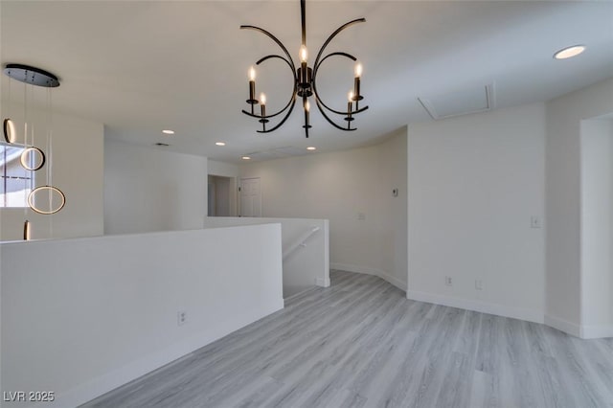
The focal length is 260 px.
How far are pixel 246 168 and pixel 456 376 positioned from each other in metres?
6.38

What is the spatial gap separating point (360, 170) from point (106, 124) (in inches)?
171

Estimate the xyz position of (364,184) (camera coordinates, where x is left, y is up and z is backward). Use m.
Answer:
(-1.19, 0.40, -5.37)

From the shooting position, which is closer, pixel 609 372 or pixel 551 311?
pixel 609 372

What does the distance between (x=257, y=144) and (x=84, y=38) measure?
3.27 meters

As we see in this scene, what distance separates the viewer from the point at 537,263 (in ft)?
10.1

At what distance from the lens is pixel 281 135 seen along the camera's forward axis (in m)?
4.43

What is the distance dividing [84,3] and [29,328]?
1920mm

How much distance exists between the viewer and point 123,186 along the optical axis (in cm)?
486

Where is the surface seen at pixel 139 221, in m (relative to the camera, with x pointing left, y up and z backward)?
(3.26, -0.35, -5.11)

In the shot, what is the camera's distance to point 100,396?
5.89ft

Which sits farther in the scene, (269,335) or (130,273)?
(269,335)

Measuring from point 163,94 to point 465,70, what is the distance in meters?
2.97

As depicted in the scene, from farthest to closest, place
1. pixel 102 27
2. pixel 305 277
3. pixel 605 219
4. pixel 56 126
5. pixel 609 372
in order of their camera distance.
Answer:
pixel 305 277, pixel 56 126, pixel 605 219, pixel 609 372, pixel 102 27

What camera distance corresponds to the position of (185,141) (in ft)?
15.6

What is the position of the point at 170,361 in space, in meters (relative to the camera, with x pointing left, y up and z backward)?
(1.14, -1.33, -2.21)

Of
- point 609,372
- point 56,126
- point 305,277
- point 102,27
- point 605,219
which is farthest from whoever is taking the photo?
point 305,277

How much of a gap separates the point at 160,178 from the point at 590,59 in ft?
20.7

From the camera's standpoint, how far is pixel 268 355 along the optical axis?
2.33 meters

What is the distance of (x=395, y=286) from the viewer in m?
4.41

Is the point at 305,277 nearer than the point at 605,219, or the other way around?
the point at 605,219

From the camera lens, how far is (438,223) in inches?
144

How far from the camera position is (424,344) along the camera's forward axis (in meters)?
2.55
